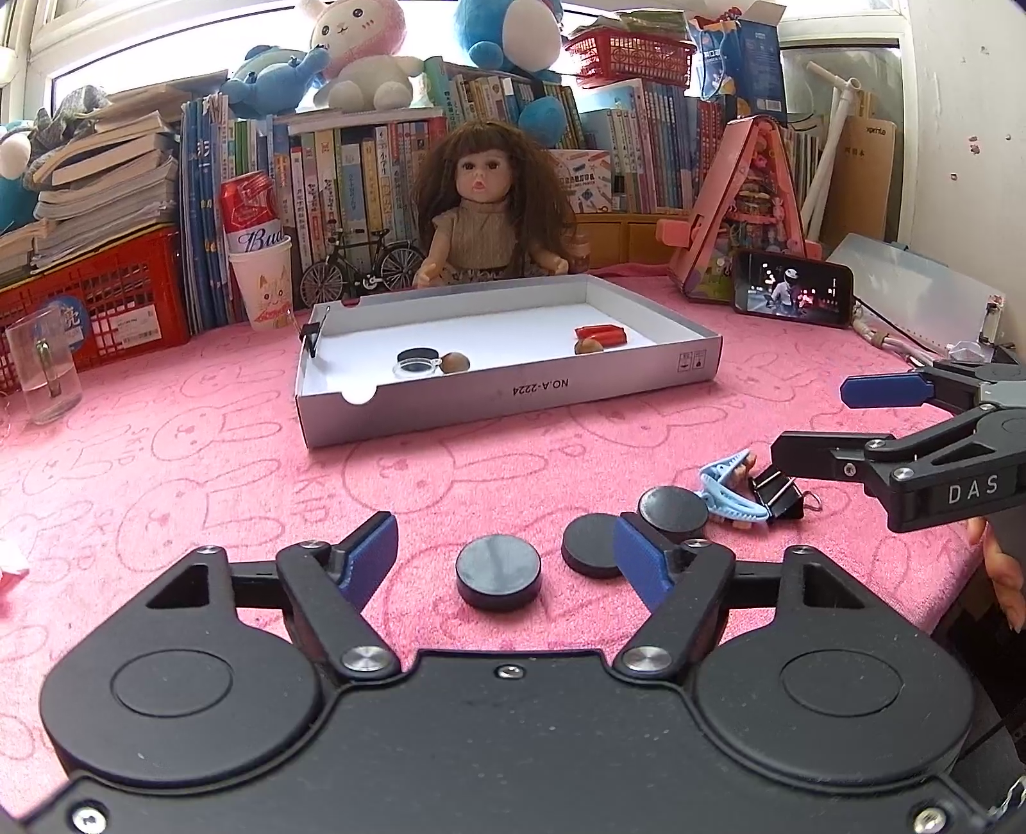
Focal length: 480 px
Scanning upward from the bottom edge of the image, which of the black disc at pixel 497,568 or the doll at pixel 493,206 do you hit first?
Answer:
the black disc
If the gripper traveled in a straight line from the camera to each object, which trip would be longer, the black disc at pixel 497,568 or the doll at pixel 493,206?
Answer:
the doll
